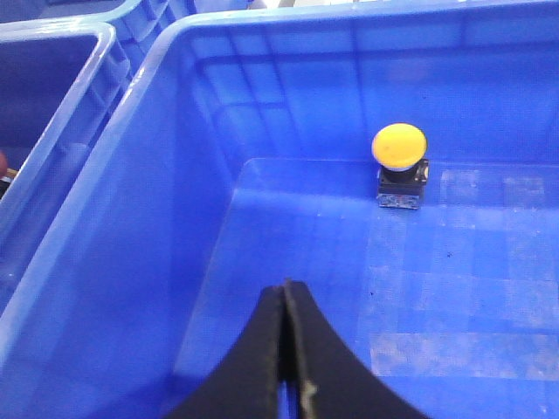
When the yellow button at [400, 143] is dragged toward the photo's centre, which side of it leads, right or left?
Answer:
left
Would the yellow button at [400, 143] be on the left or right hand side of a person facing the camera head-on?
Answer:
left
